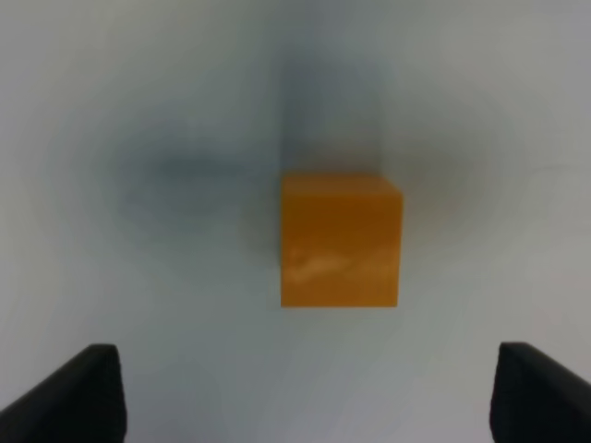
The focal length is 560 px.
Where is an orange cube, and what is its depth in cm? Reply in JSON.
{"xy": [341, 240], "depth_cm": 18.3}
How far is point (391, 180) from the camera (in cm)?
21.8
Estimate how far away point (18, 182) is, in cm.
21.1
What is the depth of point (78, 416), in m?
0.10
